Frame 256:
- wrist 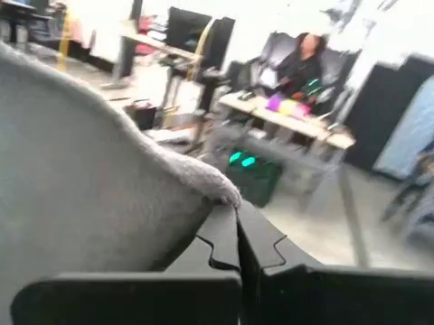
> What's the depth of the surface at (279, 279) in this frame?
Around 0.06 metres.
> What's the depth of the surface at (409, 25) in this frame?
Estimated at 3.49 metres.
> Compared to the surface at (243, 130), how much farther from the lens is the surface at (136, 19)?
It's 1.37 metres deeper.
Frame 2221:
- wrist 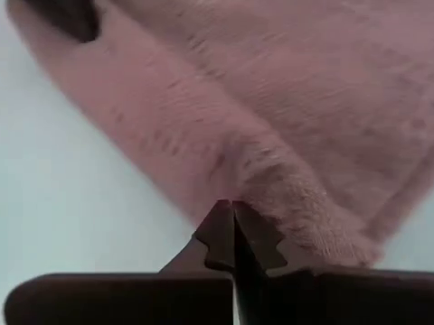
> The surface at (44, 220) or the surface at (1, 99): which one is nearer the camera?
The surface at (44, 220) is nearer.
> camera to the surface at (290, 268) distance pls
That's 0.06 metres.
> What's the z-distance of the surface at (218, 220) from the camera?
Around 0.09 metres.
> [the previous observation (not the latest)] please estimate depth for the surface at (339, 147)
Roughly 2.89 metres from the viewpoint.
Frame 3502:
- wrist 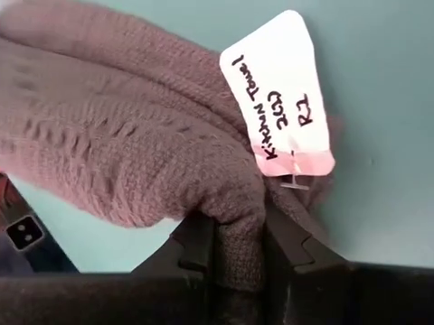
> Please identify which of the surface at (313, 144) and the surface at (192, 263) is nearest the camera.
Closer: the surface at (192, 263)
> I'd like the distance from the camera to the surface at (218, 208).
I'd say 0.09 metres.
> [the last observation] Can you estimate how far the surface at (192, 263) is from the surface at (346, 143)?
That's roughly 0.07 metres.
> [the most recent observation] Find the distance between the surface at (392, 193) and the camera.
0.10 metres from the camera.
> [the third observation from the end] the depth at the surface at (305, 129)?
2.80 metres.
